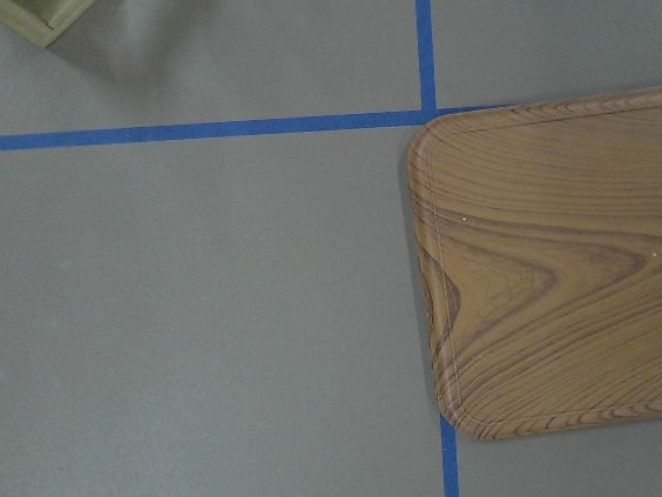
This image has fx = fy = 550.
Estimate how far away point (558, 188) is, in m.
0.36
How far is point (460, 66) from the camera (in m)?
0.37
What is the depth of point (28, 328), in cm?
37.0
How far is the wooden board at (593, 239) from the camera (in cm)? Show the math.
True size ≈ 21.2 cm
Endpoints: (576, 100), (616, 421)
Size in pixels = √((616 - 576)² + (421 - 100)²) = 323 px
Depth = focal length × true size / size in pixels = 550 × 21.2 / 323 = 36.1 cm
